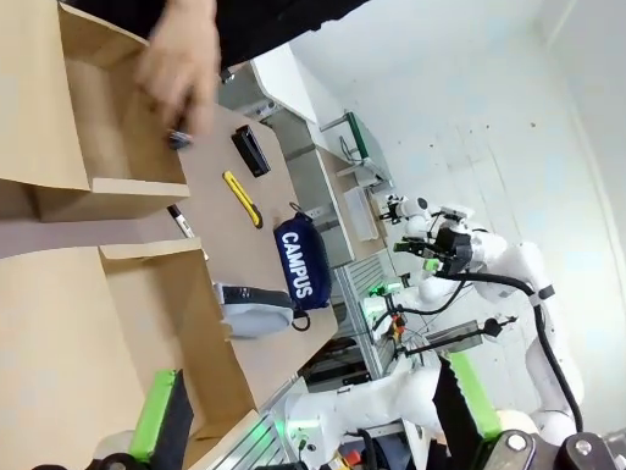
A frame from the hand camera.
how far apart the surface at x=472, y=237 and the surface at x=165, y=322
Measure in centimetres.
Looks like 72 cm.
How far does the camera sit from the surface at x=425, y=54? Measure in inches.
127 in from the camera.
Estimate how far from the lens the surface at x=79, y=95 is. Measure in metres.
It's 0.52 m away.
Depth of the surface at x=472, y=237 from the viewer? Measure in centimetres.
The surface at x=472, y=237 sits about 99 cm away.
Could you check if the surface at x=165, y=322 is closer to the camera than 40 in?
yep
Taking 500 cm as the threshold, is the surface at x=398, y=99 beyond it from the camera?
nope
